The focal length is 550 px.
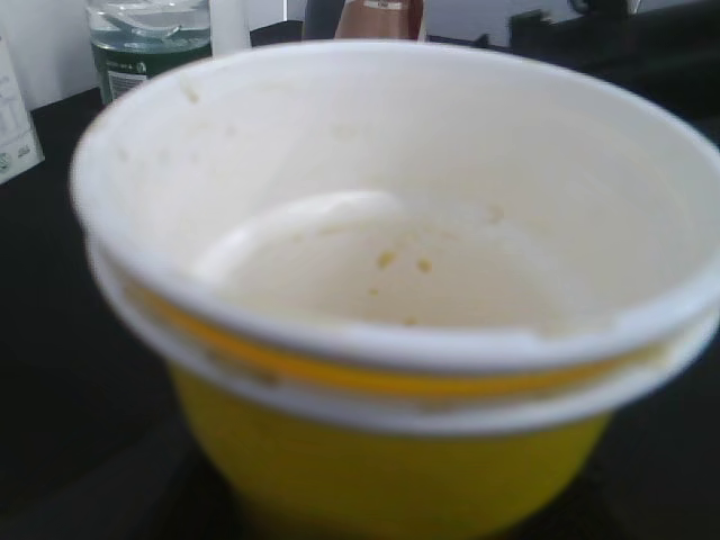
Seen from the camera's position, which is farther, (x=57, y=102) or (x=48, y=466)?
(x=57, y=102)

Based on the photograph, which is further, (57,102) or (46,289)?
(57,102)

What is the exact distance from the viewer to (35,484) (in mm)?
160

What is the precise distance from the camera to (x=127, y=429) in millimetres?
176

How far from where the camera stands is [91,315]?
0.218m

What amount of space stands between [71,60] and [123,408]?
321 mm

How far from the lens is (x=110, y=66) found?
10.76 inches

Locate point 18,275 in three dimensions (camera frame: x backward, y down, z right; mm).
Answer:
(-235, 10, -144)

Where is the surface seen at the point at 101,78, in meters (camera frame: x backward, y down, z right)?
(-0.282, -0.087, -0.130)

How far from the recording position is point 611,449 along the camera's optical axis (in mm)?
182

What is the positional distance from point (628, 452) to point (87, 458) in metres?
0.169

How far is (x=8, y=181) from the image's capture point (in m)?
0.299

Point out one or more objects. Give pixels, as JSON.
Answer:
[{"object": "cup", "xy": [394, 293]}]

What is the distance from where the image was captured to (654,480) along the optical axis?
17.3 cm

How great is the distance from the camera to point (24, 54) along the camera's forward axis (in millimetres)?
377

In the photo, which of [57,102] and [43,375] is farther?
[57,102]

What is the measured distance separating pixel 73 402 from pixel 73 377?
0.011 m

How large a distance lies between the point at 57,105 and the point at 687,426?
0.415 m
